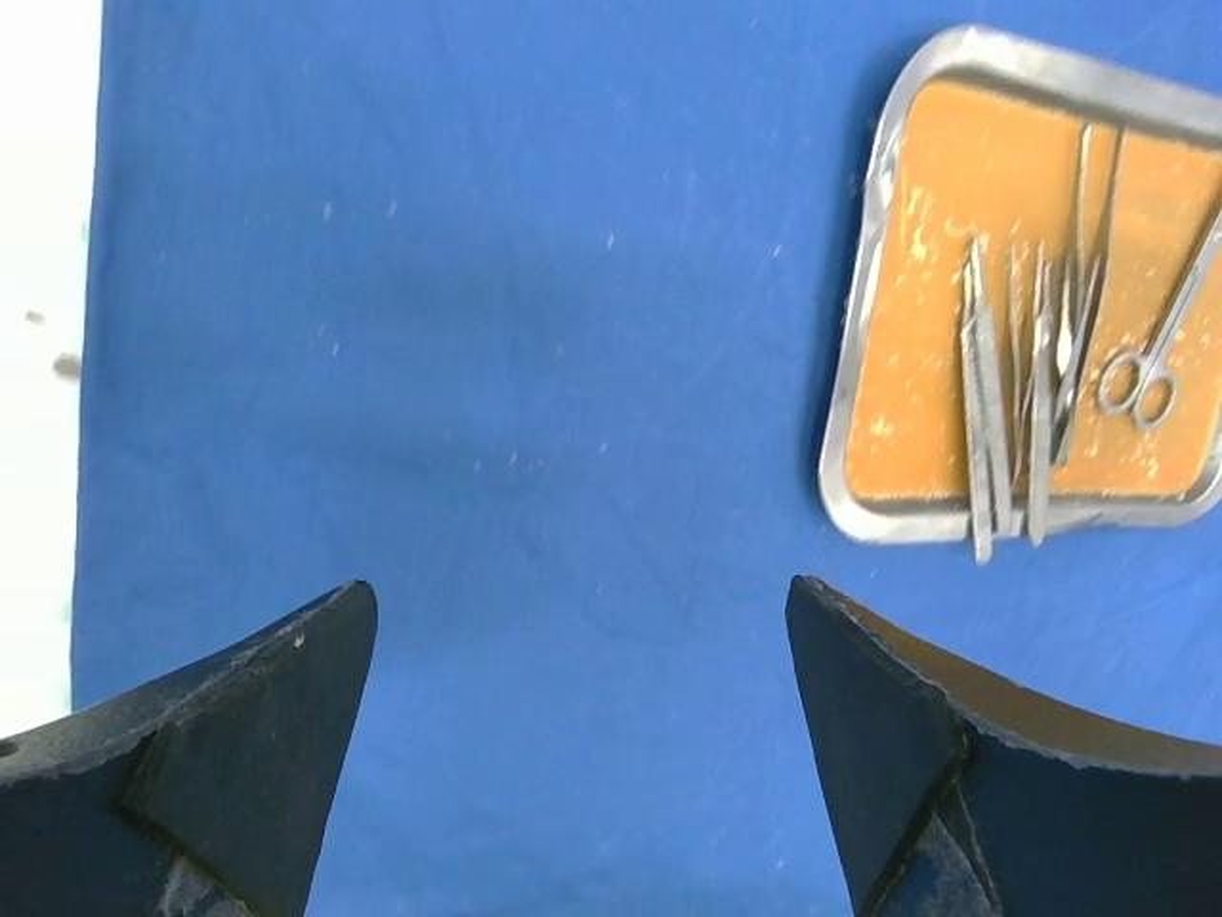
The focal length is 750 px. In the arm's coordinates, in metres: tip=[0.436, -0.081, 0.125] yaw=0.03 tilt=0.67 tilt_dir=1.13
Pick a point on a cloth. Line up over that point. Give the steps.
Cloth: pixel (468, 287)
Going straight down, the gripper lands at: (486, 462)
Gap right in the picture ≈ -0.003 m
Gap up in the picture ≈ 0.056 m
Picture right, in the arm's axes = (cos(yaw), sin(yaw)) = (cos(0.03), sin(0.03)) = (1.000, 0.030)
Picture up, in the arm's axes = (-sin(yaw), cos(yaw)) = (-0.030, 1.000)
Move = gap right * picture right + gap up * picture up = -0.003 * (1.000, 0.030) + 0.056 * (-0.030, 1.000) = (-0.005, 0.056) m
Target = tip + move = (0.436, -0.081) + (-0.005, 0.056) = (0.431, -0.025) m
Length of the move = sqrt((-0.005)^2 + 0.056^2) = 0.056 m
Lined up before the move (within 0.02 m)? 0.056 >= 0.02, so no
